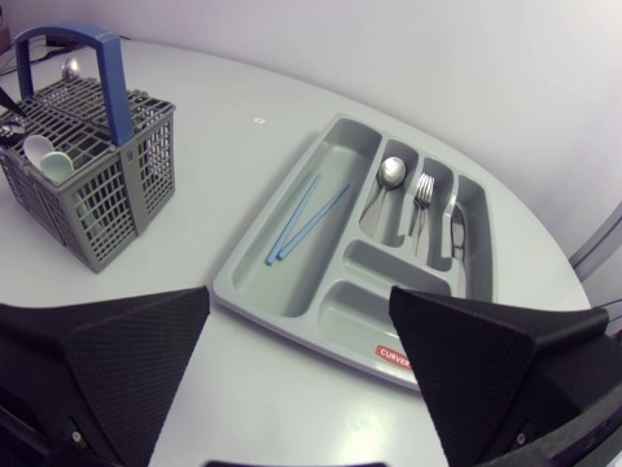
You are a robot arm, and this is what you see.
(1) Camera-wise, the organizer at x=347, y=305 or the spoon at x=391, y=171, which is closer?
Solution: the organizer
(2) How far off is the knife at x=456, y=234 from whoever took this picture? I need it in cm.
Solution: ~41.3 cm
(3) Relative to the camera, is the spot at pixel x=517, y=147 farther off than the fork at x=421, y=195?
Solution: yes
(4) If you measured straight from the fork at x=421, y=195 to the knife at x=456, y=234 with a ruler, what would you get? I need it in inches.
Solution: ~3.2 in
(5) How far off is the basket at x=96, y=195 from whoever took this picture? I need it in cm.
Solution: ~19.3 cm
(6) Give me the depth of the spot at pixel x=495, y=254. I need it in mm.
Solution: ~339 mm
